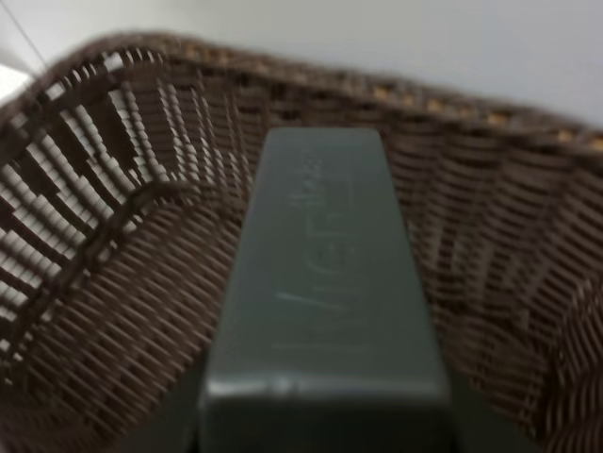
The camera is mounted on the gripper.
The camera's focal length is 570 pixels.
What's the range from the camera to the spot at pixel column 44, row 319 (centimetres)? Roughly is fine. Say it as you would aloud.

twenty-nine centimetres

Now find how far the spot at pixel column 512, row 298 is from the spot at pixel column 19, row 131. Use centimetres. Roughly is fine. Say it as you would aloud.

twenty-three centimetres

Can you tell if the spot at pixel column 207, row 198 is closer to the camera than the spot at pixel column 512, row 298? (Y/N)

N

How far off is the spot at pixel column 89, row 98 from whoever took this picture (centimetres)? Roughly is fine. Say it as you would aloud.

twenty-eight centimetres

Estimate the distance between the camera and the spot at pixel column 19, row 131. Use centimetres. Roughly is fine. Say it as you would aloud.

twenty-six centimetres

